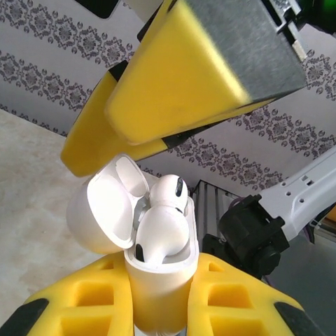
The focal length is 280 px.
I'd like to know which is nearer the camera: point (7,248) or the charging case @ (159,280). The charging case @ (159,280)
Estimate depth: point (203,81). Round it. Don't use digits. Eight centimetres
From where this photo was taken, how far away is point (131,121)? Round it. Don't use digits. Eight centimetres
